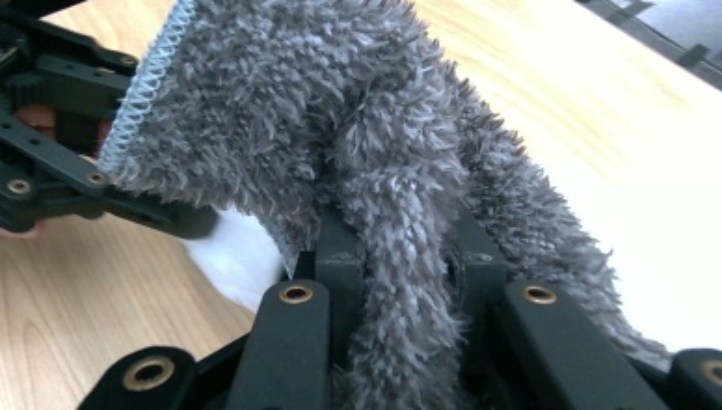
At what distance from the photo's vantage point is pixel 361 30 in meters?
0.09

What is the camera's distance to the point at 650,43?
128.1cm

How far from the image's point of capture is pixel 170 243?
0.24 metres

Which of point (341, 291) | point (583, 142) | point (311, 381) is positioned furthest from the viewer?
point (583, 142)

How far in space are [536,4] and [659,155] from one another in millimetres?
172

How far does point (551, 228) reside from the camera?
0.316ft

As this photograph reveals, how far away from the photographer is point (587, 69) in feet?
1.05

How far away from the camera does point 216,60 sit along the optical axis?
3.53 inches

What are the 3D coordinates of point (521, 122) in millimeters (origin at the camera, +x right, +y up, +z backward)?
(116, 60, -292)

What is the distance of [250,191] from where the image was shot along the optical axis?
94 mm

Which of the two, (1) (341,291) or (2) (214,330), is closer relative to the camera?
(1) (341,291)

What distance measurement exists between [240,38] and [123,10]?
345mm

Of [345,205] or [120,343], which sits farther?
[120,343]

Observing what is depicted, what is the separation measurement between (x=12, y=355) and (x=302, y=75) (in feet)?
0.78

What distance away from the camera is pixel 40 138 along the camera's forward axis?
0.470 feet

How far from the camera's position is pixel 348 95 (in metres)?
0.09

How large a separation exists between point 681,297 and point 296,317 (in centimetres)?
25.6

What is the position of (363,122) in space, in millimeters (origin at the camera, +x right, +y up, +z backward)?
(1, 18, -87)

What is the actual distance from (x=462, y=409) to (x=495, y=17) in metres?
0.35

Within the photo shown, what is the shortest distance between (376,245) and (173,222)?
4.48 inches

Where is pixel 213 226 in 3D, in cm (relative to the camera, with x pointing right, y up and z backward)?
(-6.2, -0.9, -16.9)

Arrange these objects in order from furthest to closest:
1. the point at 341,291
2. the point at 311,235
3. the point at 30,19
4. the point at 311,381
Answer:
the point at 30,19 → the point at 311,235 → the point at 341,291 → the point at 311,381

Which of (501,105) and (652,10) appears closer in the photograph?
(501,105)
